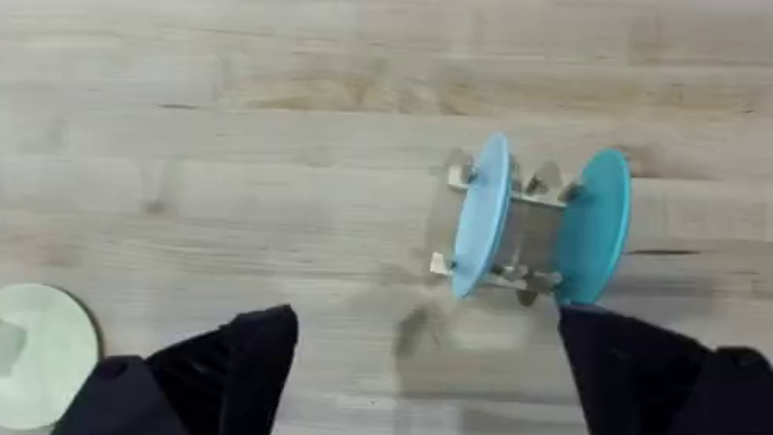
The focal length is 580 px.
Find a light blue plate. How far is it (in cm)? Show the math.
Position in the image: (489, 207)
Edges: (463, 296), (503, 135)
Size in pixels = √((503 − 463)² + (296 − 135)²) = 166 px
True size ≈ 10.7 cm
Distance = focal length × true size ÷ size in pixels = 580 × 10.7 ÷ 166 = 37.4 cm
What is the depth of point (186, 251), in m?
0.468
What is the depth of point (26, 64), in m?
0.484
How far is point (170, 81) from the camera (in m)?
0.478
